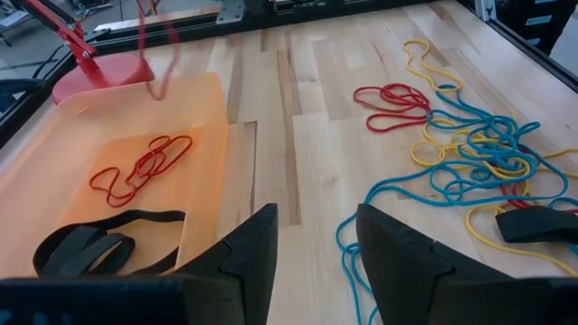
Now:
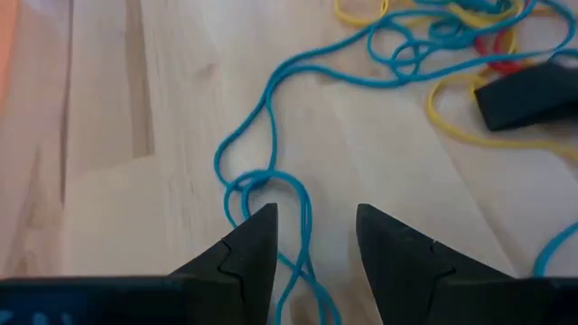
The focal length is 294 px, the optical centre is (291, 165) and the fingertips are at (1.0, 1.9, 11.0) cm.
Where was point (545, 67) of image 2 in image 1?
[546, 208]
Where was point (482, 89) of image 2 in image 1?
[500, 215]
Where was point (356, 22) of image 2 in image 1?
[423, 163]
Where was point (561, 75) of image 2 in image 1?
[554, 214]
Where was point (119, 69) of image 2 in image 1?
[281, 174]
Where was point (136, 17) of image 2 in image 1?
[291, 146]
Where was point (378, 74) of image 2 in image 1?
[435, 197]
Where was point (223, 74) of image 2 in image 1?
[341, 184]
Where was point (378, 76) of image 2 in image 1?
[435, 198]
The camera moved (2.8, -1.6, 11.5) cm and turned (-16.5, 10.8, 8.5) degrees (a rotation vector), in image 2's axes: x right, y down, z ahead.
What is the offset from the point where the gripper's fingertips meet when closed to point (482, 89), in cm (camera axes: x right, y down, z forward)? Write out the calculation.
Match in image 1: (500, 215)
Lens distortion: small
With the camera's turn undone = (500, 215) rotated by (16.5, -10.8, -8.5) degrees = (425, 104)
Parallax in x = 425 - 482 = -57 px
Pixels from centre = 425 - 291 = 134 px
Depth = (focal length · move right - pixels from centre · move ahead) / parallax = (294 · 2.8 - 134 · 11.5) / (-57) = (823.2 - 1541) / (-57) = -717.8 / (-57) = 12.6 cm
Right of the camera = (x - centre x) · depth / focal length = (482 - 291) · 12.6 / 294 = 8.2 cm
Down from the camera = (y - centre y) · depth / focal length = (89 - 165) · 12.6 / 294 = -3.3 cm
Offset = (right, down, depth) - fingertips = (8.2, -3.3, 12.6) - (1.0, 1.9, 11.0) = (7.2, -5.2, 1.6) cm
Would closing now pinch that exact spot? no
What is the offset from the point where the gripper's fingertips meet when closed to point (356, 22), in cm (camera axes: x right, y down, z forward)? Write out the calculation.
Match in image 1: (423, 163)
Lens distortion: small
With the camera's turn undone = (423, 163) rotated by (16.5, -10.8, -8.5) degrees = (358, 63)
Parallax in y = 63 - 22 = 41 px
Pixels from centre = 63 - 165 = -102 px
Depth = (focal length · move down - pixels from centre · move ahead) / parallax = (294 · (-1.6) - (-102) · 11.5) / 41 = (-470.4 - (-1173)) / 41 = 702.6 / 41 = 17.1 cm
Right of the camera = (x - centre x) · depth / focal length = (356 - 291) · 17.1 / 294 = 3.8 cm
Down from the camera = (y - centre y) · depth / focal length = (22 - 165) · 17.1 / 294 = -8.3 cm
Offset = (right, down, depth) - fingertips = (3.8, -8.3, 17.1) - (1.0, 1.9, 11.0) = (2.8, -10.2, 6.1) cm
Would closing now pinch that exact spot? no
